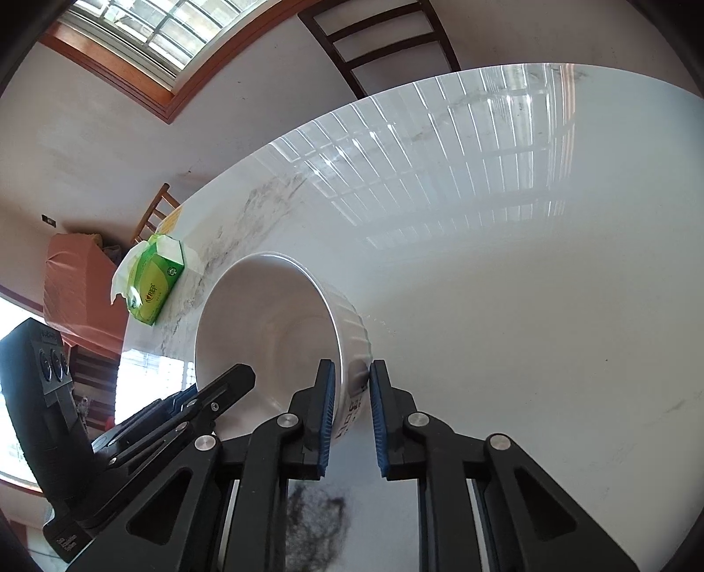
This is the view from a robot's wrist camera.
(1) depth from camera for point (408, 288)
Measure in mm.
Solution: approx. 174 mm
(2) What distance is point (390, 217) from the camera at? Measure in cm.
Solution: approx. 20.0 cm
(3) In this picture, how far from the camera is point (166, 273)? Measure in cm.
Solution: approx. 36.0 cm
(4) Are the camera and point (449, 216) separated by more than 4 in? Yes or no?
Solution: yes
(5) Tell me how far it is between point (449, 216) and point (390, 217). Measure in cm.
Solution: approx. 4.6 cm
